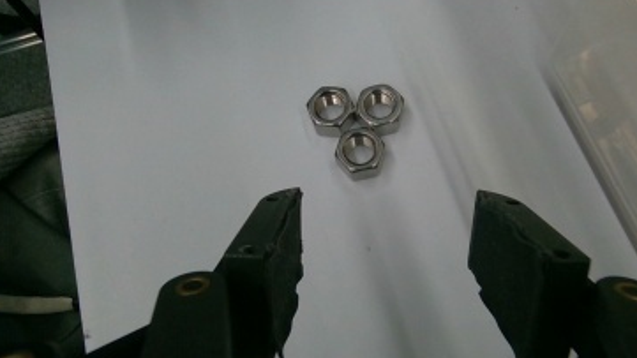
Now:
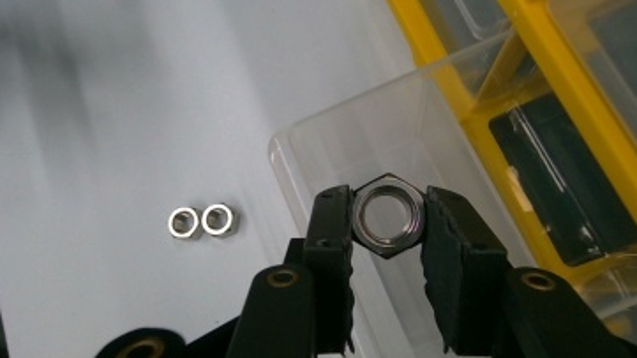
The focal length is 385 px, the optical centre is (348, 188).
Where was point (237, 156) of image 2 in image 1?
[396, 34]
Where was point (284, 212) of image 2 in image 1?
[467, 110]
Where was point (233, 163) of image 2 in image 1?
[392, 43]
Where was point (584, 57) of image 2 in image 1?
out of view
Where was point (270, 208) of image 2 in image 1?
[446, 103]
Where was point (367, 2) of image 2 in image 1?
out of view
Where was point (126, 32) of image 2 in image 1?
out of view
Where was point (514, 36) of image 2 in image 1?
out of view
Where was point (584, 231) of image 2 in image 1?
out of view
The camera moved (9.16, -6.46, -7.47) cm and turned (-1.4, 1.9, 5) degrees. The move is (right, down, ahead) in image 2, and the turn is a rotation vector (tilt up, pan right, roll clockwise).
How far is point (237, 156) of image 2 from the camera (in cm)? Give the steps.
Same point in image 1: (396, 34)
Lens distortion: small
Corrected for the turn = (396, 34) rotated by (1.4, -1.9, -5) degrees = (369, 20)
Parallax in y = 20 - 156 = -136 px
Pixels from centre = 20 - 188 = -168 px
Depth = (focal length * move down - pixels from centre * move ahead) / parallax = (385 * (-6.46) - (-168) * (-7.47)) / (-136) = (-2487.1 - 1254.96) / (-136) = -3742.06 / (-136) = 27.5 cm
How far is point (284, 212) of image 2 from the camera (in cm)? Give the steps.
Same point in image 1: (467, 110)
Lens distortion: small
Corrected for the turn = (467, 110) rotated by (1.4, -1.9, -5) degrees = (446, 91)
Parallax in x = 446 - 284 = 162 px
Pixels from centre = 446 - 348 = 98 px
Depth = (focal length * move right - pixels from centre * move ahead) / parallax = (385 * 9.16 - 98 * (-7.47)) / 162 = (3526.6 - (-732.06)) / 162 = 4258.66 / 162 = 26.3 cm
